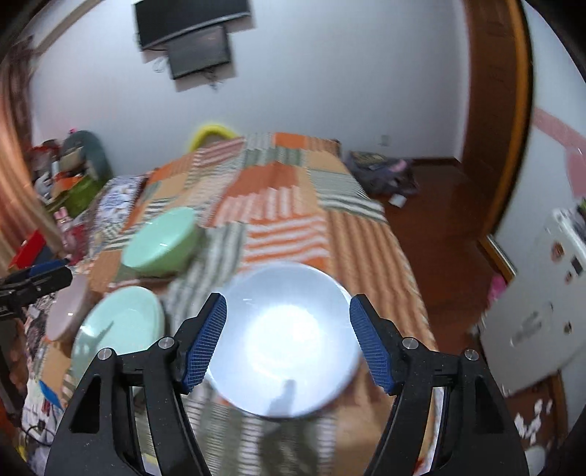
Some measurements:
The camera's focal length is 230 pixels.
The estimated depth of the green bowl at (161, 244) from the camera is 36.7 centimetres.
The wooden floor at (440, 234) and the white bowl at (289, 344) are 124.5 centimetres apart.
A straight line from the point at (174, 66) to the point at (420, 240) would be 180.0 centimetres long.
